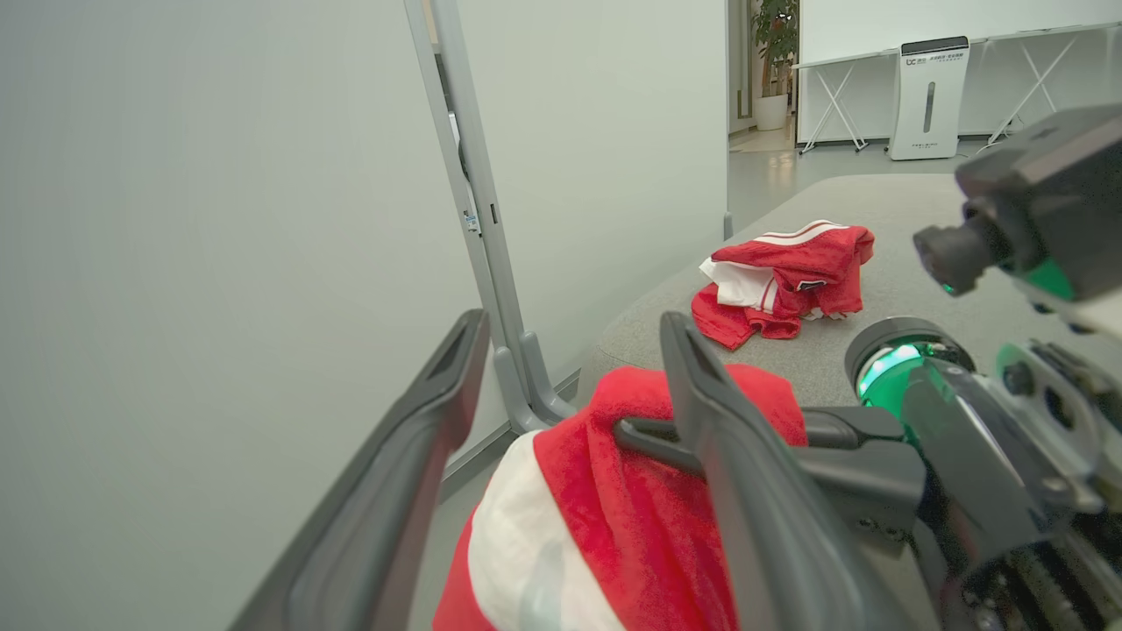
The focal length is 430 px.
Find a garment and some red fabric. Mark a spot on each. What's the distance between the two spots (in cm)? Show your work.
Garment: pixel (784, 277), depth ≈ 45.8 cm
Red fabric: pixel (636, 506), depth ≈ 11.9 cm
Difference in the image plane ≈ 23.2 cm
Depth difference = 45.8 - 11.9 = 33.9 cm
Total distance = sqrt(difference in the image plane^2 + depth difference^2) = sqrt(23.2^2 + 33.9^2) = 41.1 cm
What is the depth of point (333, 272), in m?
0.553
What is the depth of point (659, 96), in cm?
99.4
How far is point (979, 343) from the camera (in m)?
0.390
